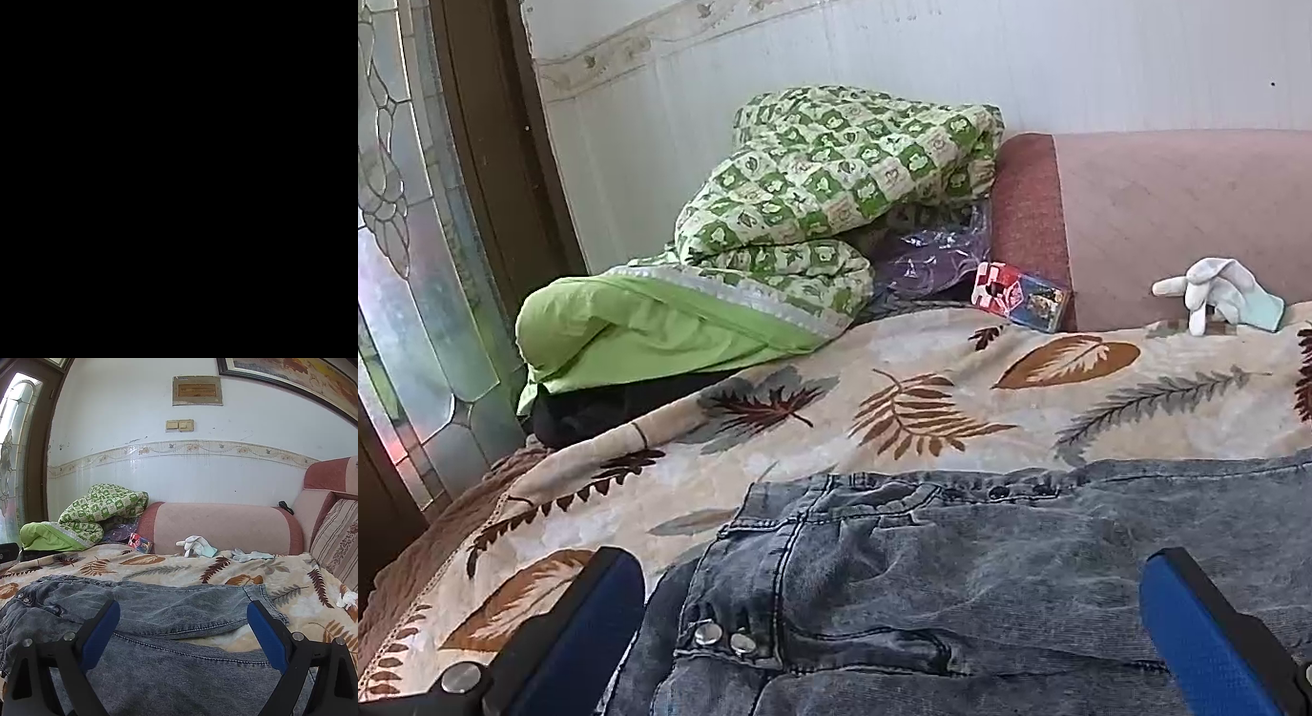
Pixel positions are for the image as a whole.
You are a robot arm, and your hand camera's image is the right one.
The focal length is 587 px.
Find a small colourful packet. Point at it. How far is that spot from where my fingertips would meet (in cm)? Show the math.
Where the fingertips would meet: at (886, 536), depth ≈ 13.1 cm
Small colourful packet: at (1022, 296), depth ≈ 69.3 cm
Ahead = object depth − fingertip depth = 69.3 − 13.1 = 56.2 cm
Right of the fingertips ≈ 16.3 cm
Down from the fingertips ≈ -14.1 cm
Distance = √(ahead² + right² + down²) = √(56.2² + 16.3² + (-14.1)²) = 60.2 cm
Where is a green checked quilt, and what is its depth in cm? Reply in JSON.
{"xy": [834, 186], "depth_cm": 67.6}
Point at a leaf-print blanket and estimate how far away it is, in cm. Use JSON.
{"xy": [949, 386], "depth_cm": 58.2}
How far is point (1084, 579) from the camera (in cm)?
30.0
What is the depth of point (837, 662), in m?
0.290
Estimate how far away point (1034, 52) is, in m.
0.818
